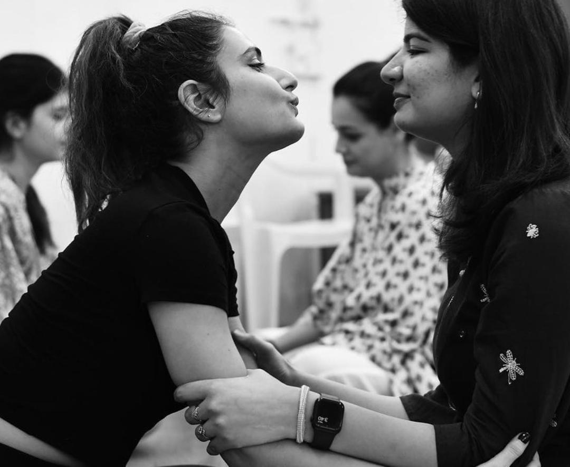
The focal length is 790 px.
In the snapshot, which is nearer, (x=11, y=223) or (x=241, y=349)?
(x=241, y=349)

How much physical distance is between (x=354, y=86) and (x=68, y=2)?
1999 mm

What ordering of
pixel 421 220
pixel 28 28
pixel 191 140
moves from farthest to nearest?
pixel 28 28
pixel 421 220
pixel 191 140

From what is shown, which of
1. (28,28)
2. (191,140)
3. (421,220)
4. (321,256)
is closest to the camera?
(191,140)

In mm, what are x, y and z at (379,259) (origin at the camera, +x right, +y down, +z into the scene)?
(304, 84, 2525)

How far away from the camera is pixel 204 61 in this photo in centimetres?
133

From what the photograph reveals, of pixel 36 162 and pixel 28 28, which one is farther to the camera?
pixel 28 28

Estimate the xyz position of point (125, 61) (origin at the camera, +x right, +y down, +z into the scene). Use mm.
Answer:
(-268, -289, 1324)

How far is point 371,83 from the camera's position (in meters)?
2.66

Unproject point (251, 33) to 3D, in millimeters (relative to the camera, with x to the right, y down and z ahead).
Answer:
(-203, -1209, 4758)

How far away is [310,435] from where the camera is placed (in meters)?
1.15

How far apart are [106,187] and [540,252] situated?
27.4 inches

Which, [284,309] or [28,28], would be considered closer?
[28,28]

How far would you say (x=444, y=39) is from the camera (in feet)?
4.14

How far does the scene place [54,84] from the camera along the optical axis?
9.47 ft

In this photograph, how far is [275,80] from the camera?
4.44ft

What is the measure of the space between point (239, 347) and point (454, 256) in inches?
16.5

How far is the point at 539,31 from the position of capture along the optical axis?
1194 mm

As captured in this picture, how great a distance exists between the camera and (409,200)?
252cm

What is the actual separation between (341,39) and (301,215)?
1.31 metres

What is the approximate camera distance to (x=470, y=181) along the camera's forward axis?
1.23m

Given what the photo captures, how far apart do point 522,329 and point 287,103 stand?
1.80ft

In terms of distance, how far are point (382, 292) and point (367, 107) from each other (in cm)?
65
